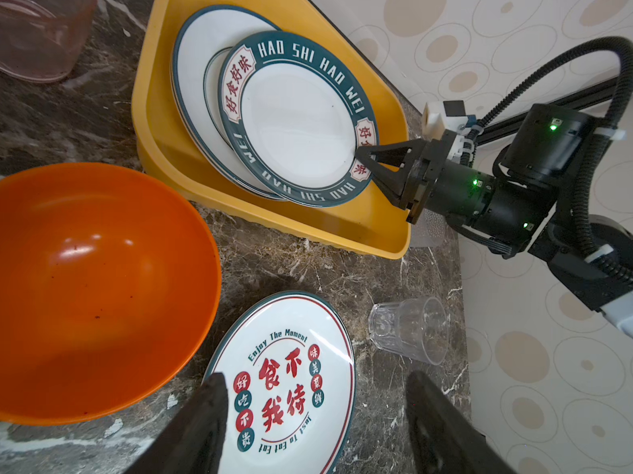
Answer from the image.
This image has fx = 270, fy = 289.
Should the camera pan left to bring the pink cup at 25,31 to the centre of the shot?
yes

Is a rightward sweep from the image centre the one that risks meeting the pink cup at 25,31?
no

